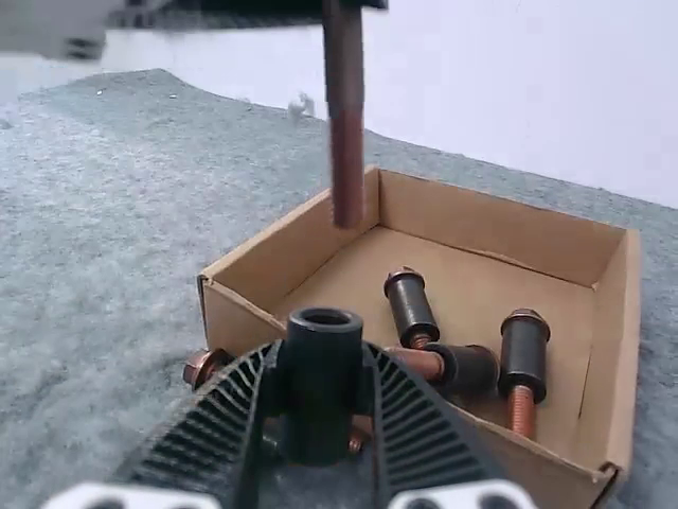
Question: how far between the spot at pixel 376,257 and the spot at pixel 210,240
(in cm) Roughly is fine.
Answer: Taking depth into account, the spot at pixel 376,257 and the spot at pixel 210,240 are 10 cm apart.

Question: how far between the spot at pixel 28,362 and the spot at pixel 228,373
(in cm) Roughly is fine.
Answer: Taking depth into account, the spot at pixel 28,362 and the spot at pixel 228,373 are 15 cm apart.

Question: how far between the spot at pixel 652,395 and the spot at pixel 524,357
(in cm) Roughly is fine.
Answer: Taking depth into account, the spot at pixel 652,395 and the spot at pixel 524,357 are 6 cm apart.

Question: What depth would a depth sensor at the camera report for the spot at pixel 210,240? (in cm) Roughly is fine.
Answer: The spot at pixel 210,240 appears at a camera distance of 29 cm.

